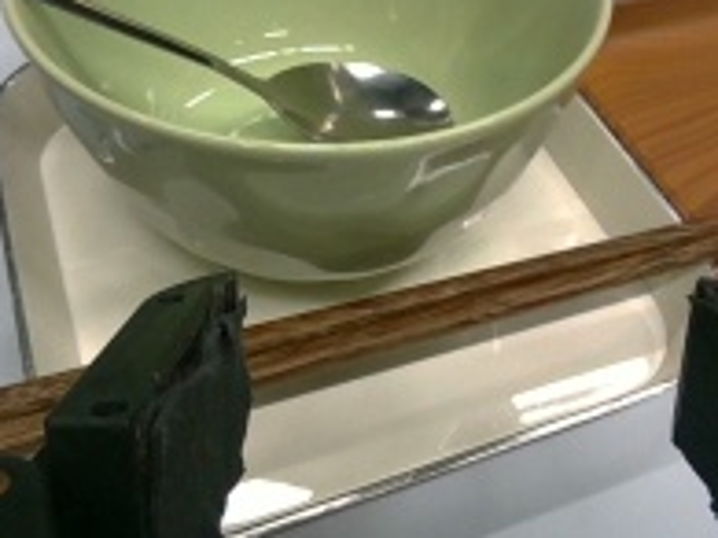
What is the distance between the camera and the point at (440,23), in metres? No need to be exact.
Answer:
0.22 metres
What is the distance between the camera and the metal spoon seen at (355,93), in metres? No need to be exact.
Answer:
0.20 metres
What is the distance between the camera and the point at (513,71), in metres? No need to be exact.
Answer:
0.20 metres
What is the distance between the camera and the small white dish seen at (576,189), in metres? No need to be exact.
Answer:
0.22 metres
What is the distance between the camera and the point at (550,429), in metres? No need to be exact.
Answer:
0.17 metres
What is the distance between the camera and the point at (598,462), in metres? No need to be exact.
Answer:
0.17 metres
